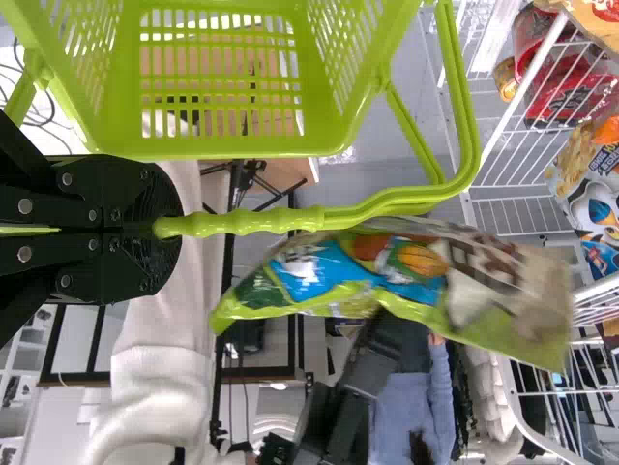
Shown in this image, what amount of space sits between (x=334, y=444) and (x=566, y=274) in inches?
7.84

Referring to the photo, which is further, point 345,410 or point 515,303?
point 345,410

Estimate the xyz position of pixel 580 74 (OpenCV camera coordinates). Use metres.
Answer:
(0.402, -0.229, 0.556)

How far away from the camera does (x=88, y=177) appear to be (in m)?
0.137

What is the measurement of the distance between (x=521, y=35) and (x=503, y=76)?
116 millimetres

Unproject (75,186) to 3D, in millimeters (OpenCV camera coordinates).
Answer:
(-82, -15, 133)

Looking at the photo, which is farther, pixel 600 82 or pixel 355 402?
pixel 600 82

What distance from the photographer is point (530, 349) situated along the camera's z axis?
182 mm

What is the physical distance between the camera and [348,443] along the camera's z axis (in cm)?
28.4

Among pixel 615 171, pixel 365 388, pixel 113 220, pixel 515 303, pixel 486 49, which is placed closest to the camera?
pixel 113 220

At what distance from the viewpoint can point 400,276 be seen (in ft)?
0.704

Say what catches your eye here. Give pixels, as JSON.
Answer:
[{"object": "bag", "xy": [387, 272]}, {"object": "basket handle", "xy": [266, 221]}]

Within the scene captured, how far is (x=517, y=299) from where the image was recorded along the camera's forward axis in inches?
7.87

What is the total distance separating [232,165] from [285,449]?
3.902 feet

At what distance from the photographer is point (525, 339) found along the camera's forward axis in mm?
186

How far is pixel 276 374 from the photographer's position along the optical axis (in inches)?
60.63

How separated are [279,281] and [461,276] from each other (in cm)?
10.9

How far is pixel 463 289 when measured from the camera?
20.4 cm
